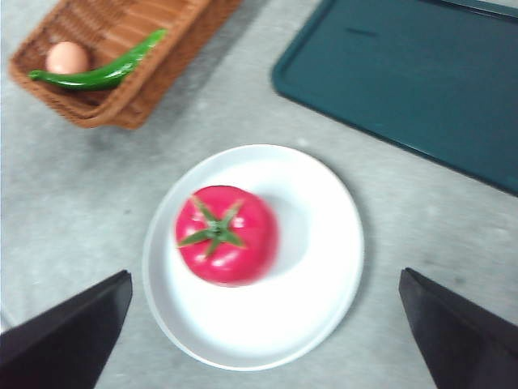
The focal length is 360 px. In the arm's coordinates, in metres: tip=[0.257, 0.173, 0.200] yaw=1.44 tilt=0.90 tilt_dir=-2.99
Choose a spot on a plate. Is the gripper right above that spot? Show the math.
Plate: at (323, 267)
Where the gripper would land: (342, 337)
Error right in the picture ≈ -0.009 m
Error up in the picture ≈ 0.050 m
Picture right, in the arm's axes = (cos(yaw), sin(yaw)) = (cos(1.44), sin(1.44)) = (0.130, 0.991)
Picture up, in the arm's axes = (-sin(yaw), cos(yaw)) = (-0.991, 0.130)
Move = error right · picture right + error up · picture up = -0.009 · (0.130, 0.991) + 0.050 · (-0.991, 0.130) = (-0.051, -0.002) m
Target = tip + move = (0.257, 0.173) + (-0.051, -0.002) = (0.206, 0.171) m
Length of the move = √((-0.051)² + (-0.002)²) = 0.051 m
Lined up (within 0.02 m)? 0.051 ≥ 0.02, so no
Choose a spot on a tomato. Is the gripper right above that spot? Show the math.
Tomato: at (227, 235)
Where the gripper would land: (342, 337)
Error right in the picture ≈ -0.063 m
Error up in the picture ≈ 0.060 m
Picture right, in the arm's axes = (cos(yaw), sin(yaw)) = (cos(1.44), sin(1.44)) = (0.130, 0.991)
Picture up, in the arm's axes = (-sin(yaw), cos(yaw)) = (-0.991, 0.130)
Move = error right · picture right + error up · picture up = -0.063 · (0.130, 0.991) + 0.060 · (-0.991, 0.130) = (-0.068, -0.055) m
Target = tip + move = (0.257, 0.173) + (-0.068, -0.055) = (0.189, 0.118) m
Length of the move = √((-0.068)² + (-0.055)²) = 0.087 m
Lined up (within 0.02 m)? 0.087 ≥ 0.02, so no
